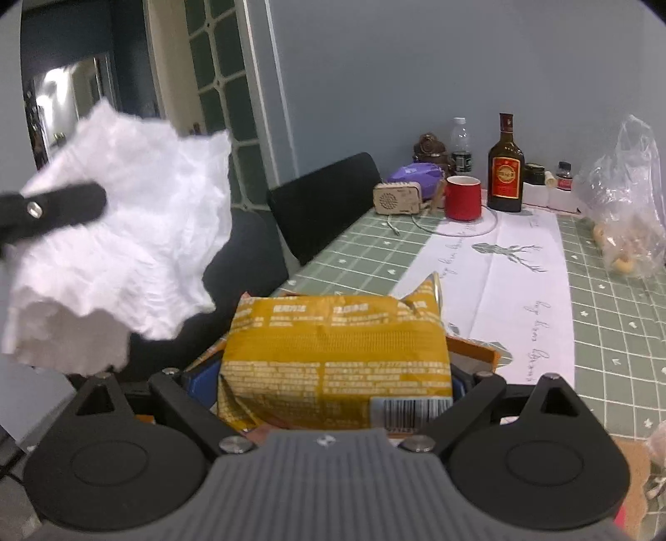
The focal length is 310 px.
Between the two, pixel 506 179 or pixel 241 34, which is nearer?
pixel 506 179

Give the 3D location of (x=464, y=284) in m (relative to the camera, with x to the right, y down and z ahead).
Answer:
(0.217, 0.008, 0.467)

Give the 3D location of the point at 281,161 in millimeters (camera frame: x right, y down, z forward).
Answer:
(-192, -479, 1200)

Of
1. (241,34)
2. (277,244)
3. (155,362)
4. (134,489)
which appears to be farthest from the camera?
(241,34)

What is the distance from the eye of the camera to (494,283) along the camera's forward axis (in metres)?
0.46

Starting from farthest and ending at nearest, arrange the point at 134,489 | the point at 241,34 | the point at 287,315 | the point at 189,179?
1. the point at 241,34
2. the point at 189,179
3. the point at 287,315
4. the point at 134,489

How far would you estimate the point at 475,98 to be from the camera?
0.71 metres

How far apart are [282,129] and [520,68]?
34.72 inches

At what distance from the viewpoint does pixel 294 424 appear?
92 mm

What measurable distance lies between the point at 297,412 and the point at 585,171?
733 mm

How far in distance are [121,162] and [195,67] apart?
1738 millimetres

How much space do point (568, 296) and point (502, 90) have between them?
621mm

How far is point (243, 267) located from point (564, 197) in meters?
0.81

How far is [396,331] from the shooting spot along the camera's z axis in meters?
0.10

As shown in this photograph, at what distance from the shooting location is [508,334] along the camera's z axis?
0.36m

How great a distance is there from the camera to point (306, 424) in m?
0.09

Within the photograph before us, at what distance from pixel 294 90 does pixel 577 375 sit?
3.833 feet

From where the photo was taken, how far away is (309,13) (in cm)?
78.6

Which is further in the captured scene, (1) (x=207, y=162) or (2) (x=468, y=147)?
(2) (x=468, y=147)

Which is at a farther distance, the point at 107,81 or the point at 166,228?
the point at 107,81

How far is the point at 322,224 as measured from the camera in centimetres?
69.3

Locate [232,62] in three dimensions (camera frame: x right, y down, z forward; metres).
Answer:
(-0.455, -1.021, 1.163)

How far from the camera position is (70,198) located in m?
0.10
